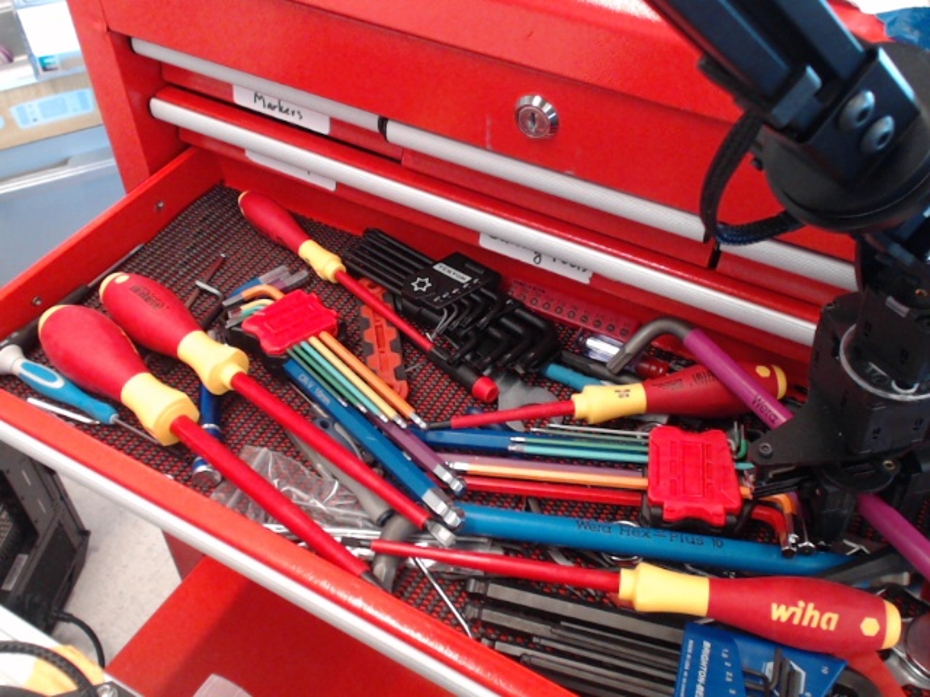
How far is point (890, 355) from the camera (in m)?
0.31
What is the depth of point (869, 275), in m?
0.31
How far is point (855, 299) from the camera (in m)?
0.34
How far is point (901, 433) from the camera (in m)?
0.34
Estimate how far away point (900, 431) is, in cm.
33.9
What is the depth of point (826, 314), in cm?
34.3
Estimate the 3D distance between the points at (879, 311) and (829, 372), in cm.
5.6
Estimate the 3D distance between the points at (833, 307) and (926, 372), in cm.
5.2
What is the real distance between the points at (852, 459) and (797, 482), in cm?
2.6
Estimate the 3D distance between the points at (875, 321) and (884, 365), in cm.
1.8
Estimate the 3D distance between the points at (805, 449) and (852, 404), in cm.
2.7
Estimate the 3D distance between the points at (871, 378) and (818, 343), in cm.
4.2
